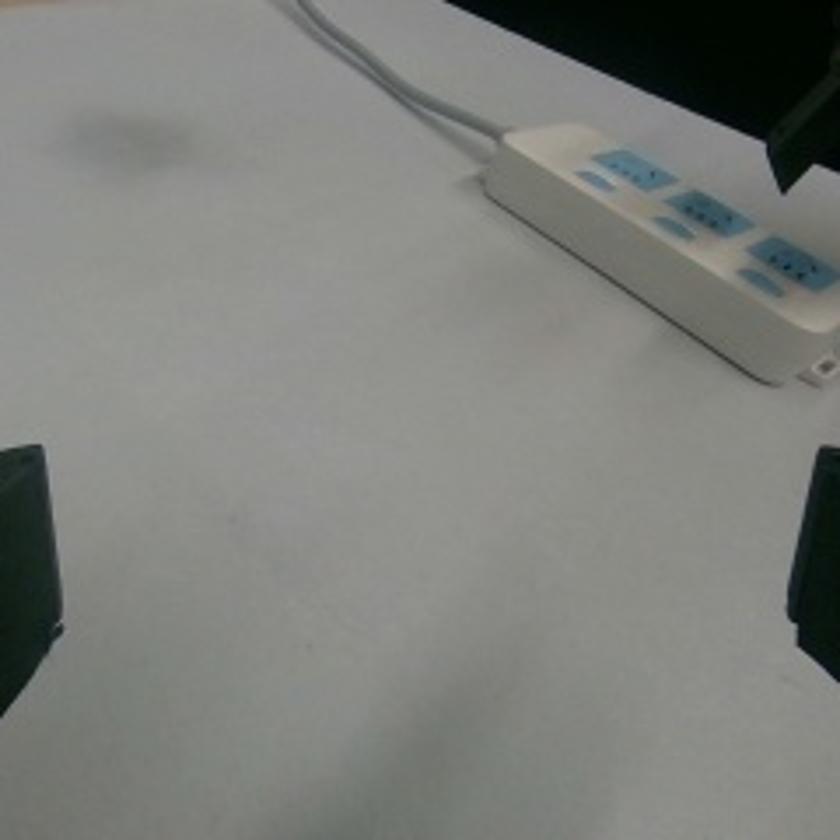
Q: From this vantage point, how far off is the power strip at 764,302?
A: The depth is 29.0 centimeters.
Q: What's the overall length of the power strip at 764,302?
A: Roughly 16.5 centimeters.
